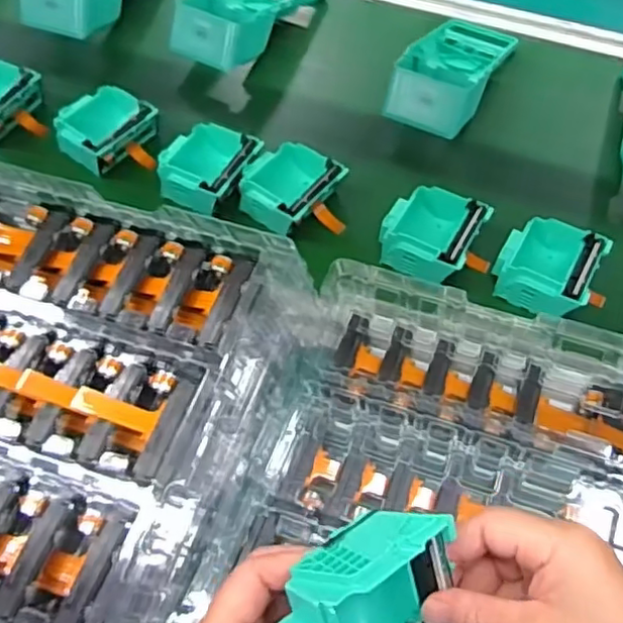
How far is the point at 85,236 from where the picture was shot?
440 mm

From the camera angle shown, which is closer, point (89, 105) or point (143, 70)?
point (89, 105)

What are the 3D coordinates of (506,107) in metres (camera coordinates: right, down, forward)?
(0.209, -0.215, 0.644)

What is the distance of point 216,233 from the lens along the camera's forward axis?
1.397ft

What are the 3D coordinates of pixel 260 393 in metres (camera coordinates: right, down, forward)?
(-0.030, 0.053, 0.403)

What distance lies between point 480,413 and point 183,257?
22.0 cm

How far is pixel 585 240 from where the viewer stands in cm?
49.4

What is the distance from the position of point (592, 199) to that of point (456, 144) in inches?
5.76

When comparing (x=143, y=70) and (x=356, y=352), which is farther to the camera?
(x=143, y=70)

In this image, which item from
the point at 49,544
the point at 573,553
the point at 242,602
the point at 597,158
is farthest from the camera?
the point at 597,158

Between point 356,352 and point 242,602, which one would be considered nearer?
point 242,602

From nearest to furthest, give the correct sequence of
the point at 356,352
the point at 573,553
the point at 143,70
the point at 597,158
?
the point at 573,553 → the point at 356,352 → the point at 597,158 → the point at 143,70

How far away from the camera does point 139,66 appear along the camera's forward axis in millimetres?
721

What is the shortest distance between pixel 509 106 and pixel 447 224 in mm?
197

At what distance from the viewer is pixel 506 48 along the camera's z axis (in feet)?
2.163

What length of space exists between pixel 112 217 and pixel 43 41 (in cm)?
43.3

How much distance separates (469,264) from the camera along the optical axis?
0.529 m

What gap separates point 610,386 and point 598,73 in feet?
1.389

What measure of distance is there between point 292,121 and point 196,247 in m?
0.319

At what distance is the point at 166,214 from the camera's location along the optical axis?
44.0 centimetres

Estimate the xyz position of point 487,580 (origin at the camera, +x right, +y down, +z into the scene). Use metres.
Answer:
(0.089, 0.136, 0.295)

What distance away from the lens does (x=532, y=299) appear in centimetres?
47.8

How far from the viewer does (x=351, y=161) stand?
2.018 ft
